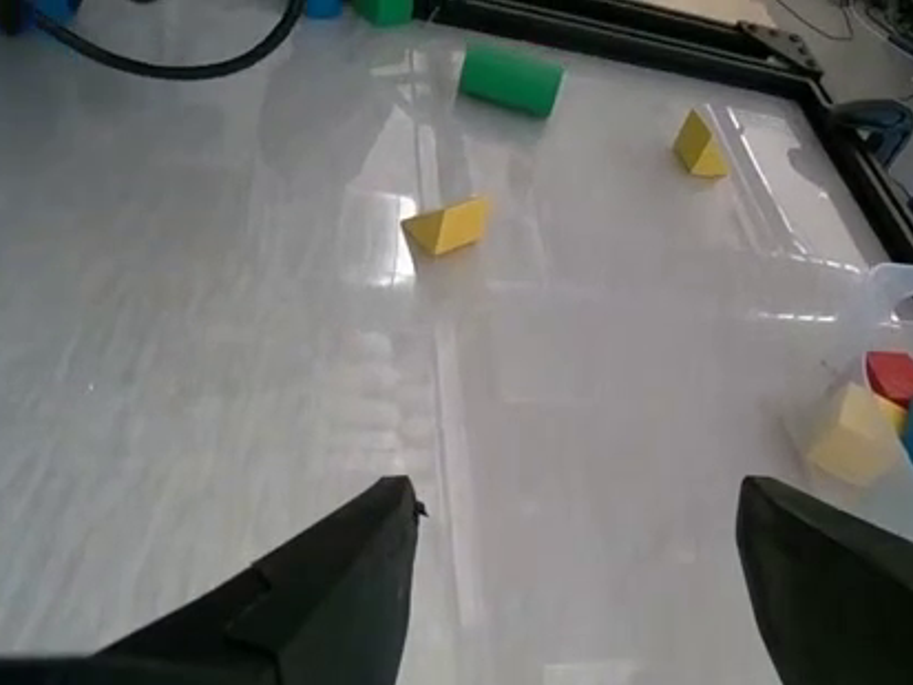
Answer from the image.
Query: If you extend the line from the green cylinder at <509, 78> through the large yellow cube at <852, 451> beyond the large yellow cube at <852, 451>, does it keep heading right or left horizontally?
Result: right
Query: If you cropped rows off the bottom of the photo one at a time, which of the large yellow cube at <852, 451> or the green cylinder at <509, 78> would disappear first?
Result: the large yellow cube
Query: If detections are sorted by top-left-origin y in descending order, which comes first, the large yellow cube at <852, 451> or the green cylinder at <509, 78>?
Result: the large yellow cube
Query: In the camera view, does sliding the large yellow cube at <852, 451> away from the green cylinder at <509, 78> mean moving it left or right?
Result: right
